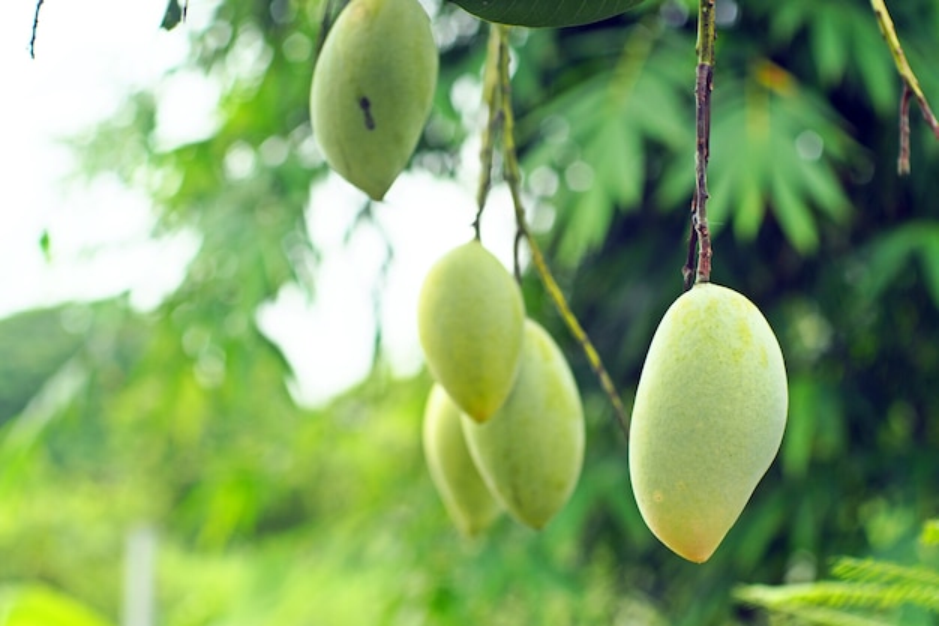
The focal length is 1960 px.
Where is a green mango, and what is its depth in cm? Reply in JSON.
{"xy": [707, 419], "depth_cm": 89.0}
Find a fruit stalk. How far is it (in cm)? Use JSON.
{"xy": [521, 216], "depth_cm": 111.3}
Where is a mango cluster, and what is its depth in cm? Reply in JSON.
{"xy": [495, 398], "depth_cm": 106.3}
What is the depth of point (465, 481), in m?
1.187
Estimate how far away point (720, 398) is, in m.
0.891
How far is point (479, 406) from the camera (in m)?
1.061
